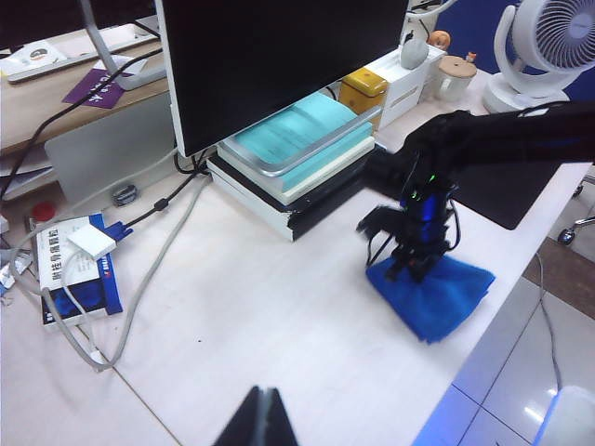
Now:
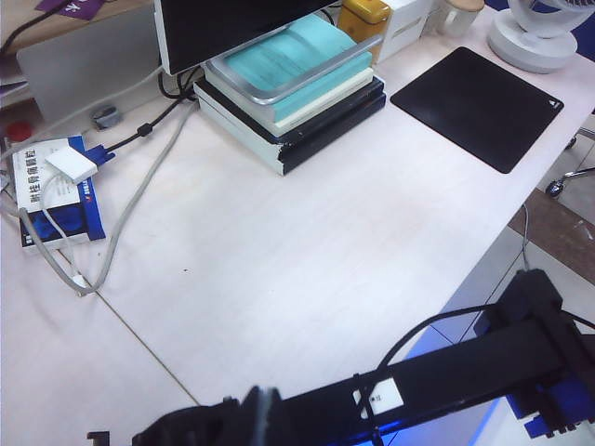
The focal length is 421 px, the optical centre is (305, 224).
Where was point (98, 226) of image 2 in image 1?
[116, 300]
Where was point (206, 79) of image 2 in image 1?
[219, 155]
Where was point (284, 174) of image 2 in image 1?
[294, 240]
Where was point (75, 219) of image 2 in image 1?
[94, 295]
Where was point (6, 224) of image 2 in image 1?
[29, 302]
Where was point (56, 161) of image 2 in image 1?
[77, 239]
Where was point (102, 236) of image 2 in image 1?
[120, 310]
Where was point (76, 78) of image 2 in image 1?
[98, 161]
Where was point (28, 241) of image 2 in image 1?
[49, 318]
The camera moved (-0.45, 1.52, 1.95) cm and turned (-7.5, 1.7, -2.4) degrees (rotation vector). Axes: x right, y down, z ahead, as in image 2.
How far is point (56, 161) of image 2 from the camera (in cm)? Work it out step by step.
Match in image 1: (77, 239)
Lens distortion: small
With the camera's turn undone = (77, 239) rotated by (7.5, -1.7, 2.4) degrees = (60, 173)
Parallax in y = 173 - 161 = 12 px
Pixels from centre = 173 - 224 = -51 px
Depth = (focal length × move down - pixels from centre × move ahead) / parallax = (421 × 1.52 - (-51) × 1.95) / 12 = (639.92 - (-99.45)) / 12 = 739.37 / 12 = 61.6 cm
